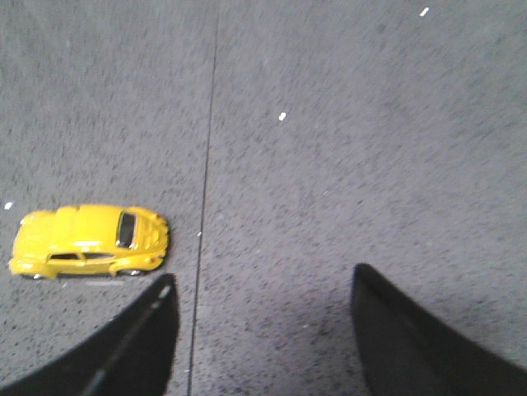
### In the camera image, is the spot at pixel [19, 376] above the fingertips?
Nope.

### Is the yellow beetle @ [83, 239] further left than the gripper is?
Yep.

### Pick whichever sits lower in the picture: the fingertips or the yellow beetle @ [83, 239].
The fingertips.

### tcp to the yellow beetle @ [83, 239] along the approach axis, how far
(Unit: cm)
13.7

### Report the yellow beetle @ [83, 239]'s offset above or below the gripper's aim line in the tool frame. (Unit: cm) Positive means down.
5.3

